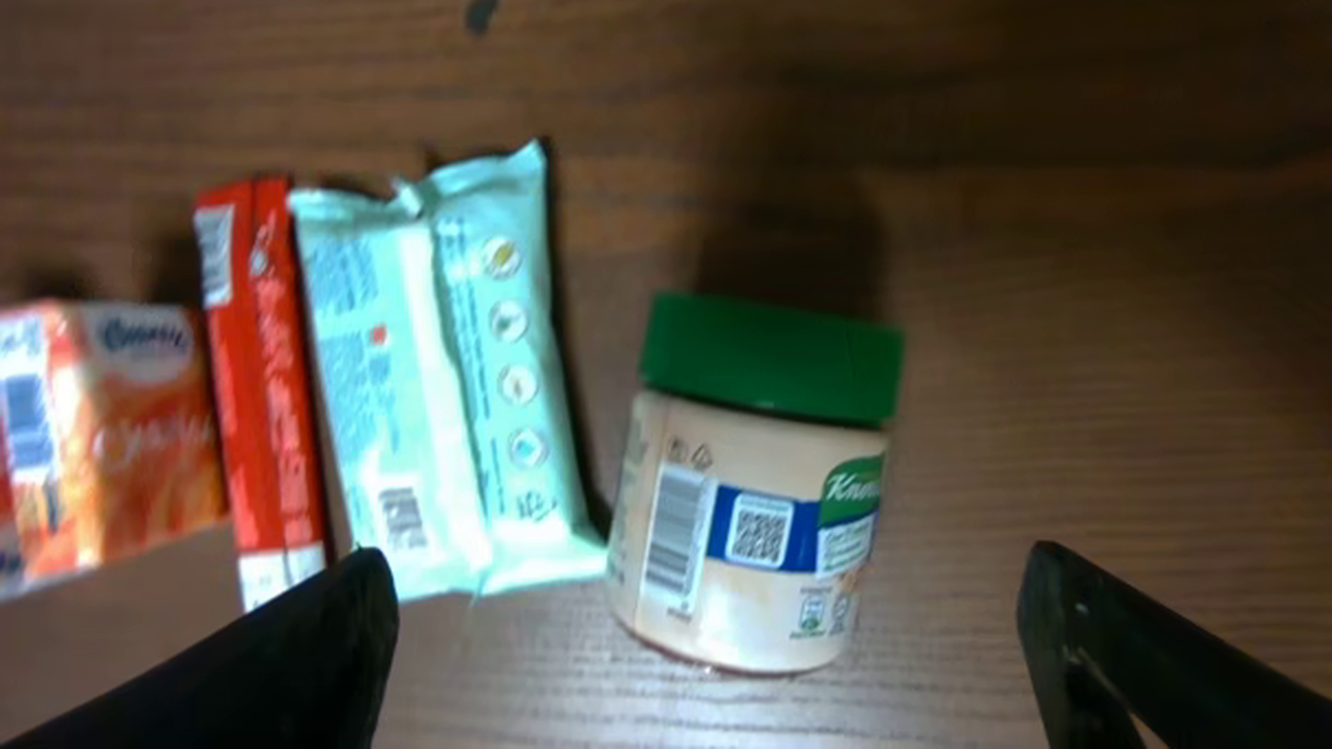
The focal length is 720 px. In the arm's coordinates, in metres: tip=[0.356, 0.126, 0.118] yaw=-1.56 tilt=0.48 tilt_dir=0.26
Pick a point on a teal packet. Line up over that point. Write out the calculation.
Teal packet: pixel (427, 277)
Where the gripper would land: (732, 519)
Offset right in the picture ≈ -0.093 m
Offset up in the picture ≈ 0.059 m
Picture right, in the arm's axes = (cos(yaw), sin(yaw)) = (cos(-1.56), sin(-1.56)) = (0.011, -1.000)
Picture up, in the arm's axes = (-sin(yaw), cos(yaw)) = (1.000, 0.011)
Move = offset right × picture right + offset up × picture up = -0.093 × (0.011, -1.000) + 0.059 × (1.000, 0.011) = (0.058, 0.094) m
New position = tip + move = (0.356, 0.126) + (0.058, 0.094) = (0.414, 0.220) m
Length of the move = √(0.058² + 0.094²) = 0.110 m
Already lined up (within 0.02 m)? 0.110 ≥ 0.02, so no
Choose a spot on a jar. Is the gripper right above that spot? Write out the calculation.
Jar: pixel (763, 400)
Where the gripper would land: (732, 519)
Offset right in the picture ≈ 0.007 m
Offset up in the picture ≈ 0.026 m
Picture right, in the arm's axes = (cos(yaw), sin(yaw)) = (cos(-1.56), sin(-1.56)) = (0.011, -1.000)
Picture up, in the arm's axes = (-sin(yaw), cos(yaw)) = (1.000, 0.011)
Move = offset right × picture right + offset up × picture up = 0.007 × (0.011, -1.000) + 0.026 × (1.000, 0.011) = (0.026, -0.007) m
New position = tip + move = (0.356, 0.126) + (0.026, -0.007) = (0.382, 0.119) m
Length of the move = √(0.026² + (-0.007)²) = 0.027 m
Lined up (within 0.02 m)? 0.027 ≥ 0.02, so no
